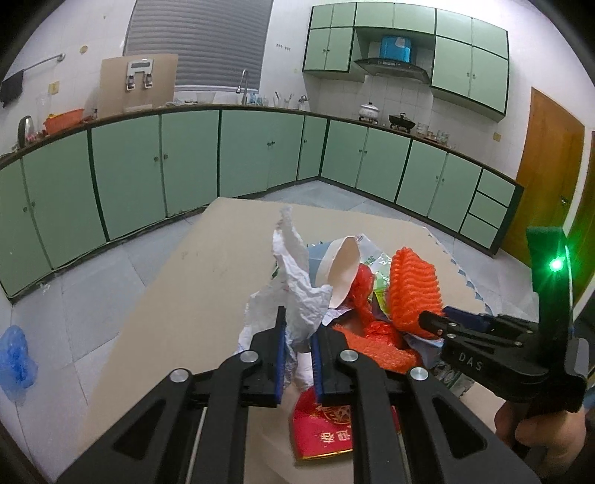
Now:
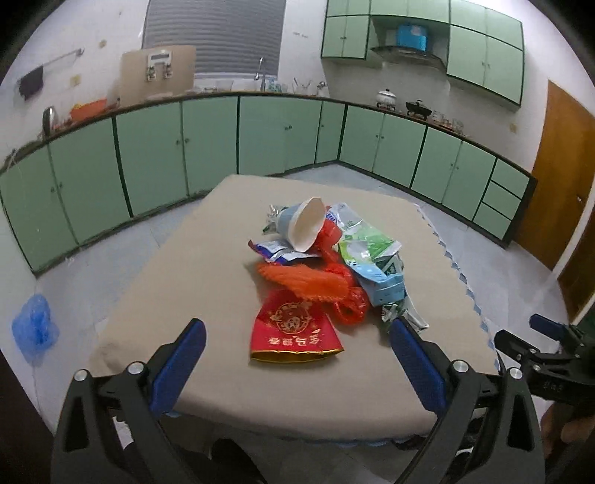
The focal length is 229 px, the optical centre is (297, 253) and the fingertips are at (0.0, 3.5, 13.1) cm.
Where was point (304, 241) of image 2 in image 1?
[334, 294]
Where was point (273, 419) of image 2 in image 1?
out of view
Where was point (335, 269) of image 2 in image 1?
[381, 330]
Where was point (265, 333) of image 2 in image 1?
[312, 428]
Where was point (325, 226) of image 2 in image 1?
[358, 272]
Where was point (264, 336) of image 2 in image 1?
[312, 433]
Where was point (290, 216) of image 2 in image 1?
[317, 262]
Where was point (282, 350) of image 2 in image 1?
[342, 450]
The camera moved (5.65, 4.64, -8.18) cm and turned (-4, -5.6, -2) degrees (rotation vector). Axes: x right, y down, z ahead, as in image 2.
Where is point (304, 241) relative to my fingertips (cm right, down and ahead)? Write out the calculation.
Same point in image 1: (334, 294)
Lens distortion: small
Without the rotation = (334, 294) rotated by (4, 5.6, 2) degrees = (356, 280)
Disparity in x = 356 − 304 = 52 px
Pixels from centre = 356 − 297 = 59 px
Depth = (focal length × move right − pixels from centre × move ahead) ÷ disparity = (229 × 5.65 − 59 × (-8.18)) ÷ 52 = (1293.85 − (-482.62)) ÷ 52 = 1776.47 ÷ 52 = 34.2 cm
Right of the camera ≈ 0.9 cm
Down from the camera ≈ -1.7 cm
From the fingertips = (right, down, depth) − fingertips = (0.9, -1.7, 34.2) − (0.0, 3.5, 13.1) = (0.9, -5.2, 21.1) cm
Between the fingers? no
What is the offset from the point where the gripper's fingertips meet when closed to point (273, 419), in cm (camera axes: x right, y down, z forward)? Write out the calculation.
Same point in image 1: out of view, so can't triangulate
Depth by eye ≈ 18.1 cm
Right of the camera ≈ -2.4 cm
Down from the camera ≈ 16.3 cm
From the fingertips = (right, down, depth) − fingertips = (-2.4, 16.3, 18.1) − (0.0, 3.5, 13.1) = (-2.4, 12.8, 5.0) cm
Between the fingers? no
